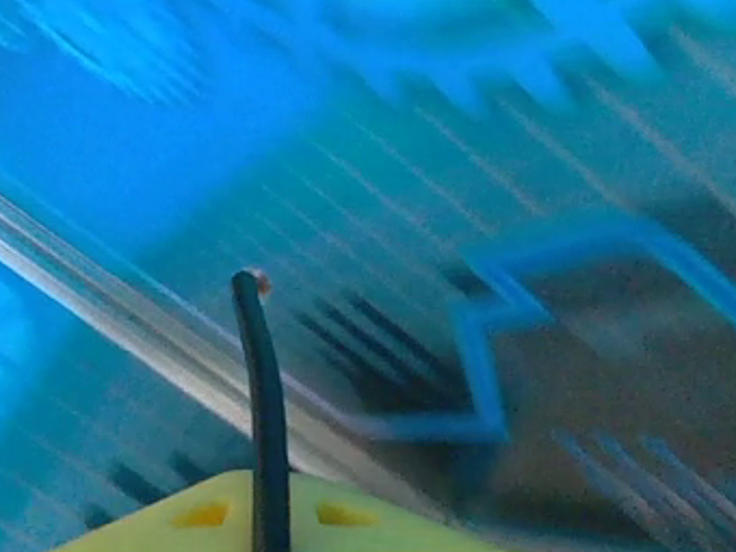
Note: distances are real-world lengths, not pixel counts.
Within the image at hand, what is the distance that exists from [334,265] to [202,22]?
7.52 inches

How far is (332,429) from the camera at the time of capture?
83.6 centimetres

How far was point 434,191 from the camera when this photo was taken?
0.396 meters

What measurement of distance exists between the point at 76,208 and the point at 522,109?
0.457 m

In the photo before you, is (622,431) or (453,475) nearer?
(622,431)

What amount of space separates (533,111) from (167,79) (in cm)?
19.9

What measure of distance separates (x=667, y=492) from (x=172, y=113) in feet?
1.228

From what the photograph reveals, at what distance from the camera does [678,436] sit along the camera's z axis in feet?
1.581

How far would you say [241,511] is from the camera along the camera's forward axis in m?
0.082

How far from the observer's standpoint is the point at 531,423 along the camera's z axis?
56.9cm

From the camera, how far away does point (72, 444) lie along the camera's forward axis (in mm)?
758

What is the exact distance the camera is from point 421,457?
769 mm

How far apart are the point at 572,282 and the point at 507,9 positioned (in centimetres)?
16.0

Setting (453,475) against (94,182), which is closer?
(94,182)

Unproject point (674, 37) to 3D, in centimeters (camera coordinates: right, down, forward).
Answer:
(9.1, -7.1, 25.9)

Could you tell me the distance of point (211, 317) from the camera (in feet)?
2.394

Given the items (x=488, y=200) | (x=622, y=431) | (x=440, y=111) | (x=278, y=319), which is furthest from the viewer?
(x=278, y=319)

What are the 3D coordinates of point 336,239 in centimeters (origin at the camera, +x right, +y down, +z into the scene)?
(-1.9, -2.1, 48.6)

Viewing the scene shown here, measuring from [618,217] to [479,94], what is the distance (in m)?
0.076

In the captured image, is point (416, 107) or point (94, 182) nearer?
point (416, 107)

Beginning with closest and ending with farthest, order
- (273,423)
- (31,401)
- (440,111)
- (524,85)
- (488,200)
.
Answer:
1. (273,423)
2. (524,85)
3. (440,111)
4. (488,200)
5. (31,401)

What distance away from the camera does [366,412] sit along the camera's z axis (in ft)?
2.411

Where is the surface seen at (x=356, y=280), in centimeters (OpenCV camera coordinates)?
(-0.8, 0.2, 52.0)
